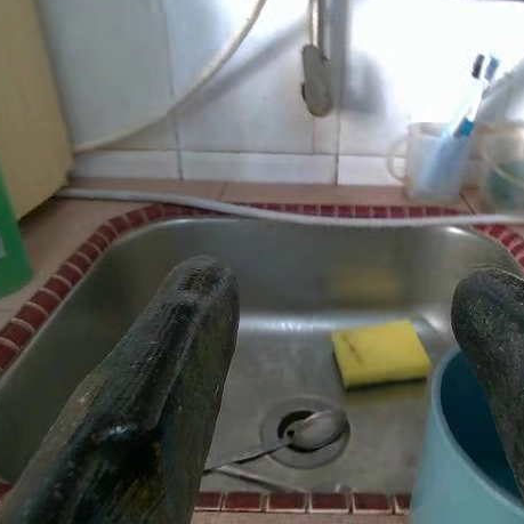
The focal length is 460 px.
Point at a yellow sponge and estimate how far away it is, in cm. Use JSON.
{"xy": [380, 354], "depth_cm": 49.4}
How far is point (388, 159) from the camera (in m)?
0.555
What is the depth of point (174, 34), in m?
0.489
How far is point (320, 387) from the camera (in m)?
0.488
